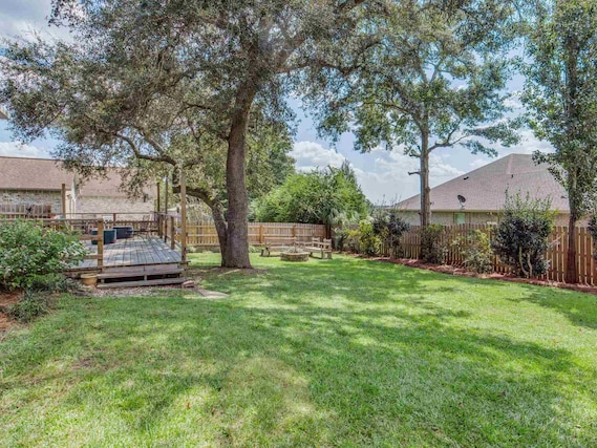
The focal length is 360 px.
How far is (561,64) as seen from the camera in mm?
8825

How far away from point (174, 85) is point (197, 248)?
10.1 metres

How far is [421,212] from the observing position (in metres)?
14.5

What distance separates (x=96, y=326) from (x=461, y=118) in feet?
42.1

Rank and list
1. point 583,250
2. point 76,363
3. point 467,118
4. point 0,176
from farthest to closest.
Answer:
point 0,176, point 467,118, point 583,250, point 76,363

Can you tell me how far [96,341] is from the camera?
4018mm

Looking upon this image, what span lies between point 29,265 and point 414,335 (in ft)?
19.0

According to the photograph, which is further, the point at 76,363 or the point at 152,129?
the point at 152,129

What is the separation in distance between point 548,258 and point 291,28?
342 inches

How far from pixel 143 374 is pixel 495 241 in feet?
31.6

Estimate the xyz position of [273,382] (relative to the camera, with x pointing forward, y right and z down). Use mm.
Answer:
(3179, -217, 1389)

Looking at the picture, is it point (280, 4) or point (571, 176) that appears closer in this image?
point (280, 4)

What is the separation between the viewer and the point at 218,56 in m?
7.42

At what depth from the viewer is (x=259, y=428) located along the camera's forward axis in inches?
99.2

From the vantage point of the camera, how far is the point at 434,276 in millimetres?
10192

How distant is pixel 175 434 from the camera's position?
2.43 meters

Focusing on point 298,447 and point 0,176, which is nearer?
point 298,447

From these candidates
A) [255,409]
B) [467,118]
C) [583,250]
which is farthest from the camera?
[467,118]

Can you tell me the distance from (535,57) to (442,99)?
3226mm

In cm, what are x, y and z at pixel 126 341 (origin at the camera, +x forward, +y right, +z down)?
(405, -189, 129)

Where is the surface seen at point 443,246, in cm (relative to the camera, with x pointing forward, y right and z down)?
(1253, 509, 77)

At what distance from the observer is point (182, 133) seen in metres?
12.3

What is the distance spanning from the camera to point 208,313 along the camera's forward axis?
5.40m
